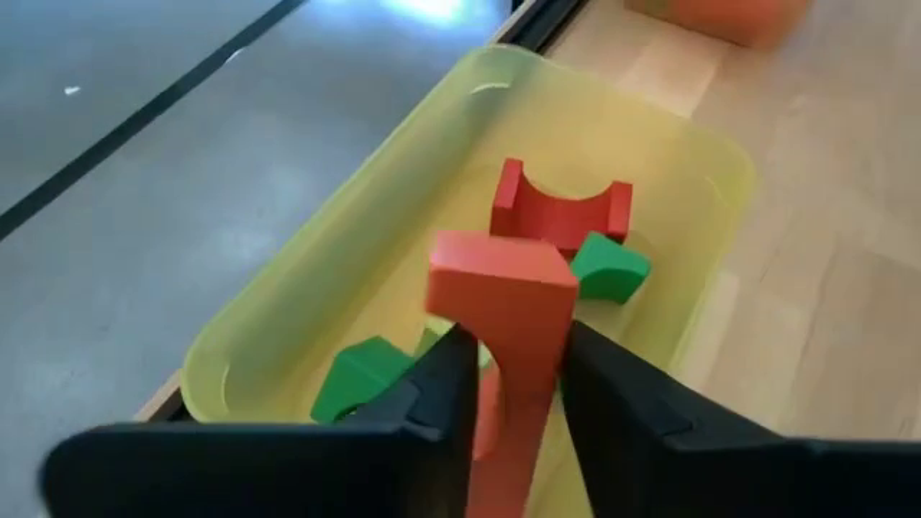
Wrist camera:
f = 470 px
Left of the end effector or right of it, where's the tray seen at <346, 246>? From what I can see, left.
What's the distance from the claw tips to the red curved block seen at <560, 213>? approx 124 mm
What advance is still needed to bring the fingertips level with the tray seen at <346, 246>? Approx. 73 mm.
